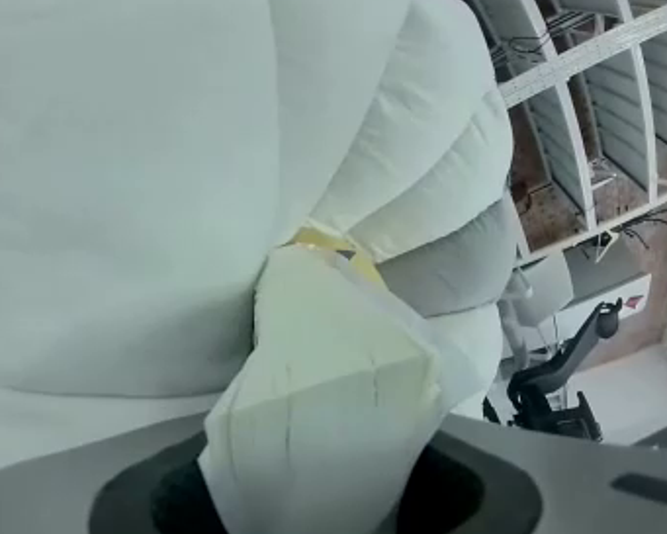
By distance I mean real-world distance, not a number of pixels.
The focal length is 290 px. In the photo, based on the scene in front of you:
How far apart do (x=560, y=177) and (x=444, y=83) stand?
75.08 inches

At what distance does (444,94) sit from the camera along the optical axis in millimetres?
338

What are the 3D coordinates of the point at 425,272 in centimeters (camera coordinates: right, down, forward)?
(17.9, 1.2, 56.9)

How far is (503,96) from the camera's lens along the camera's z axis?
103.9 cm

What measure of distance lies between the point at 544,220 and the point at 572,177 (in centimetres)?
69.9

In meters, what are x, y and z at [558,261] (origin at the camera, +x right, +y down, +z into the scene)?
(1.444, -0.026, 1.682)

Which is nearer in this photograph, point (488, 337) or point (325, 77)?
point (325, 77)

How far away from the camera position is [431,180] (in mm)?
454

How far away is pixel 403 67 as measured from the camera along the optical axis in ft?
0.958

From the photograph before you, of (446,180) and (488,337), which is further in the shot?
(488,337)

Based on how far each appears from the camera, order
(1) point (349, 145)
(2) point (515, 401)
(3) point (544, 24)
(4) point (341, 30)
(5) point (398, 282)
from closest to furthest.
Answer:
(4) point (341, 30) < (1) point (349, 145) < (5) point (398, 282) < (3) point (544, 24) < (2) point (515, 401)

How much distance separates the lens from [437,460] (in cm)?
7.5

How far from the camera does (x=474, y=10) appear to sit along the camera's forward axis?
1.232 metres

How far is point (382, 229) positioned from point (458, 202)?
14.6 centimetres

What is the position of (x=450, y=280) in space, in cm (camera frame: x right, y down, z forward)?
(23.3, 2.8, 57.4)

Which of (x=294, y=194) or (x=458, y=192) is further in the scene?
(x=458, y=192)

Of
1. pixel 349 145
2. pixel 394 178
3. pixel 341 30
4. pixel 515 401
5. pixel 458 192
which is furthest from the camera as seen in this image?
pixel 515 401

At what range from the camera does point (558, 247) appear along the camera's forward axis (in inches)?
59.81

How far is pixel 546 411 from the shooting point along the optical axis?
4.077 ft

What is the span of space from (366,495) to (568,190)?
2.188 meters

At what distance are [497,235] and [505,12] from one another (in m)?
1.217

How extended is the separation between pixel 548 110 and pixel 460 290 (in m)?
1.377

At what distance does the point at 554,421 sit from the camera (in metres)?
1.192
